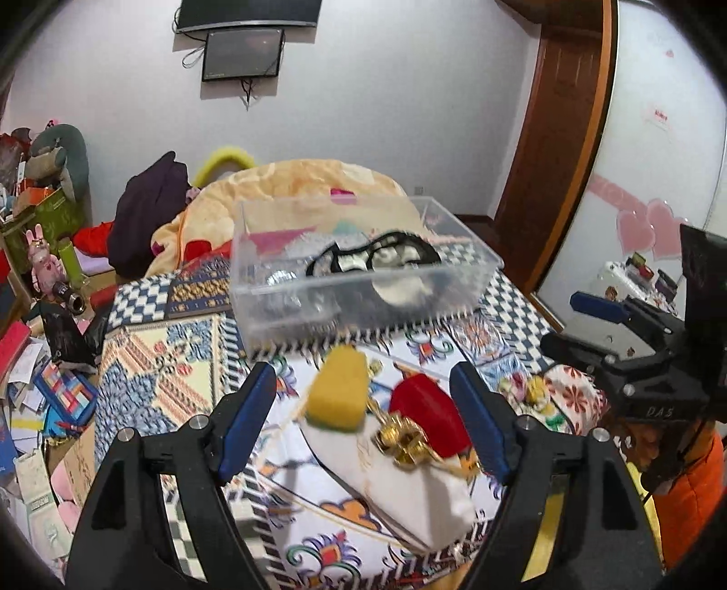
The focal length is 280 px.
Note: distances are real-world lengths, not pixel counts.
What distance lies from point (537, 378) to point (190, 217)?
0.814 metres

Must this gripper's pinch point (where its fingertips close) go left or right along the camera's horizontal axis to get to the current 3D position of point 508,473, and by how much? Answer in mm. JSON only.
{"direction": "right", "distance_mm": 38}

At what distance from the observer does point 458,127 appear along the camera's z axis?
5.512 feet

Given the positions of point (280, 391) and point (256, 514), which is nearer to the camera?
point (256, 514)

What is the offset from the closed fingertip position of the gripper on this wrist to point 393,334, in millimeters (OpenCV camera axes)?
(29, 6, 140)

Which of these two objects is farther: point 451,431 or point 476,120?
point 476,120

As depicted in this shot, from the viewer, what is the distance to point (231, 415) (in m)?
0.073

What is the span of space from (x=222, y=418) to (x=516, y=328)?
0.326 meters

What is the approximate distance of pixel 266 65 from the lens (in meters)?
0.975

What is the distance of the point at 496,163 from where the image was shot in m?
2.019

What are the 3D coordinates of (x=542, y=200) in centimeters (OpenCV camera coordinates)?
(139.2, -72.2, 176.7)

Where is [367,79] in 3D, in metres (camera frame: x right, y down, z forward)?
(0.020, -1.235, 1.266)

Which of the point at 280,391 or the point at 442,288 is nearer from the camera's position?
the point at 280,391

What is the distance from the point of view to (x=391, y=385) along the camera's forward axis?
0.746 feet

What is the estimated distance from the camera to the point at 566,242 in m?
1.155

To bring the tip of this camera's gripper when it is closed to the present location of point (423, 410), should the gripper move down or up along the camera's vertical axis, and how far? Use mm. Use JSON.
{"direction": "down", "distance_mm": 43}

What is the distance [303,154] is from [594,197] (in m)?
1.577

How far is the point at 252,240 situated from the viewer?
0.323 meters

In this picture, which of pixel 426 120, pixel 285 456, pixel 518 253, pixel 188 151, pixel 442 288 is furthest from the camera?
pixel 518 253

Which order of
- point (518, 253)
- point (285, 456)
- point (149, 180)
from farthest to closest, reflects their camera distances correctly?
point (518, 253) > point (149, 180) > point (285, 456)

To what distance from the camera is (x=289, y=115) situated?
4.166 ft

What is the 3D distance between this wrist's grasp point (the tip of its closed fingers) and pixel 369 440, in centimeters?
7.5

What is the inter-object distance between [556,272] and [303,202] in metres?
1.441

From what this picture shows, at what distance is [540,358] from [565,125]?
7.005 ft

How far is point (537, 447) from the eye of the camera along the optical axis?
0.057 meters

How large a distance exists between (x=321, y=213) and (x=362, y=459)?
10.86 inches

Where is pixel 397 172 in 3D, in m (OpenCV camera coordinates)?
(0.230, -0.821, 1.767)
